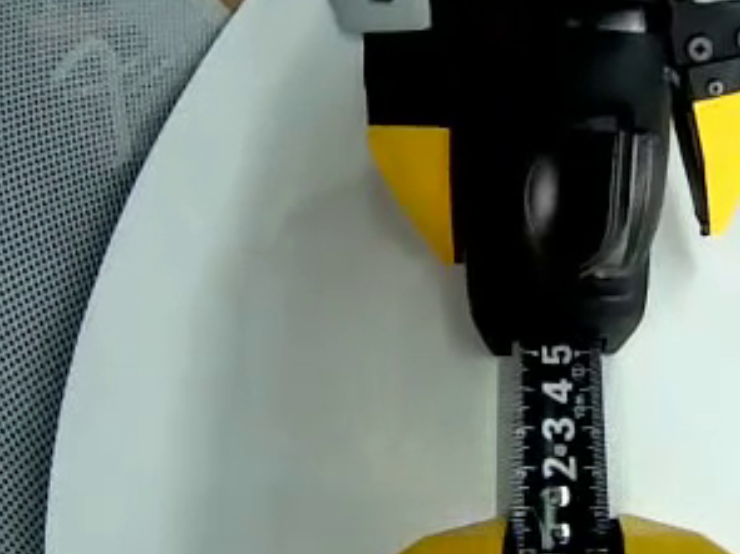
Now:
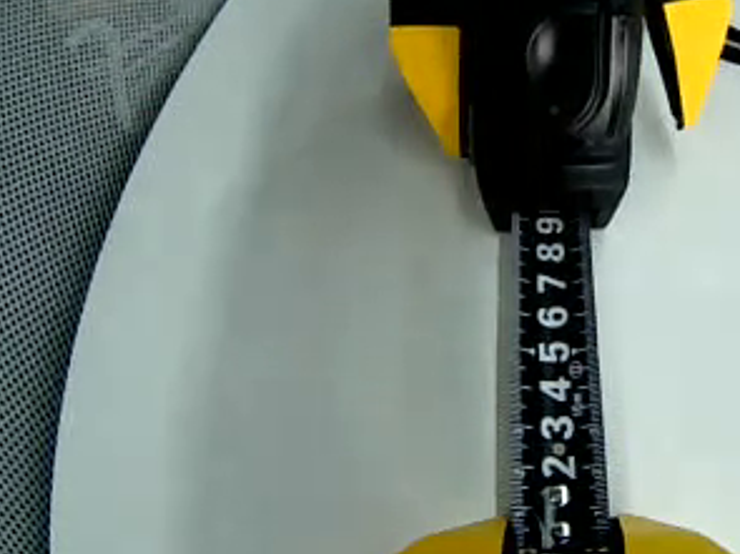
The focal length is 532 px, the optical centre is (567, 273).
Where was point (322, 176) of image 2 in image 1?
[310, 266]
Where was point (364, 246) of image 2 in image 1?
[357, 355]
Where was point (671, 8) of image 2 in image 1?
[702, 107]
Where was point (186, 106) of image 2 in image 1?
[169, 163]
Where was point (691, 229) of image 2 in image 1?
[715, 345]
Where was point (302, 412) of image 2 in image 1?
[295, 535]
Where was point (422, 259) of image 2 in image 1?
[420, 374]
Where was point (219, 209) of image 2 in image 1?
[201, 293]
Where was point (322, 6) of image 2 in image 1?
[315, 54]
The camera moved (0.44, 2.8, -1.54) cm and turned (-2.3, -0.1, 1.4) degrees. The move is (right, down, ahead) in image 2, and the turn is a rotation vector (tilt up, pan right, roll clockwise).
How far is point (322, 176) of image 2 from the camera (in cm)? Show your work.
Same point in image 1: (310, 266)
Lens distortion: too large to triangulate
Estimated depth ~ 17.5 cm
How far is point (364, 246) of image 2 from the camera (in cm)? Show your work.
Same point in image 1: (357, 355)
Lens distortion: too large to triangulate
Estimated depth ~ 16.2 cm
